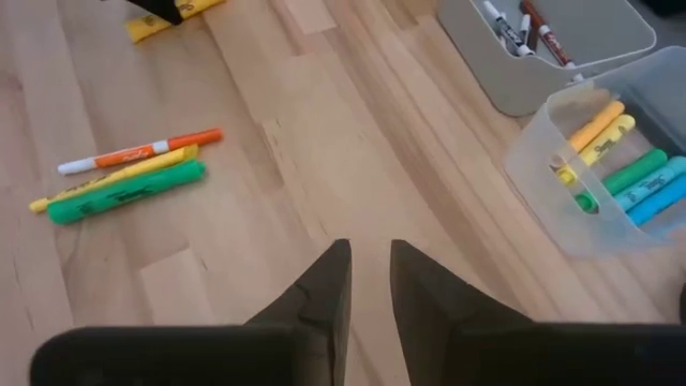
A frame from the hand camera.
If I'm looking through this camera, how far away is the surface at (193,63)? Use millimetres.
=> The camera is 357 millimetres from the surface at (193,63).
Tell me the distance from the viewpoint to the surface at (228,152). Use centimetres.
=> That's 32.1 centimetres.
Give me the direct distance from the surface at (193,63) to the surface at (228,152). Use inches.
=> 4.5 inches or so.
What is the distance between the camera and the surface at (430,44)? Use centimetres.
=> About 40.6 centimetres from the camera.
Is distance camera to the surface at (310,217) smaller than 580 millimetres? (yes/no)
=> Yes
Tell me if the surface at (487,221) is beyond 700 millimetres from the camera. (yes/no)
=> No
